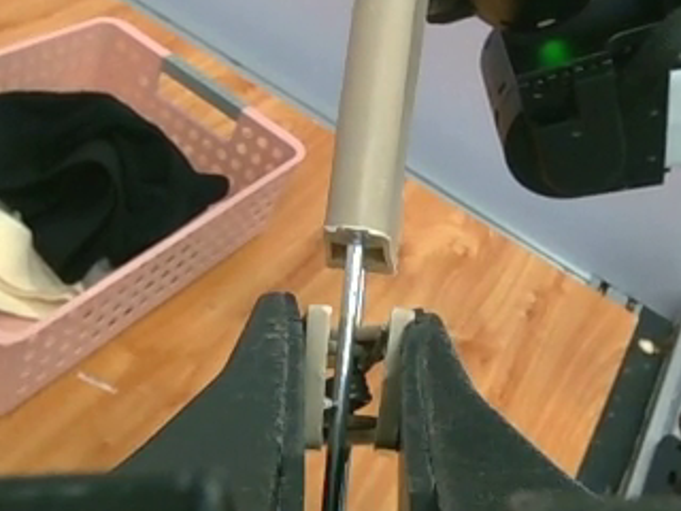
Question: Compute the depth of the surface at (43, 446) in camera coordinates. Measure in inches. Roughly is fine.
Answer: 21 in.

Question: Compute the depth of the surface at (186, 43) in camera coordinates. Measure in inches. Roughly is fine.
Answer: 35 in.

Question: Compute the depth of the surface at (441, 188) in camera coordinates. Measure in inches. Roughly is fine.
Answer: 38 in.

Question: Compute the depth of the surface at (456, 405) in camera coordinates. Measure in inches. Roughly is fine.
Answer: 4 in.

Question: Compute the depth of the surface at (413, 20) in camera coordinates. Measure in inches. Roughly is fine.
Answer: 6 in.

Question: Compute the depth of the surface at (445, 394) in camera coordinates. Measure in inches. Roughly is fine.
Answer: 4 in.

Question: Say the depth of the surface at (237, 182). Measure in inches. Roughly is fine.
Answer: 29 in.

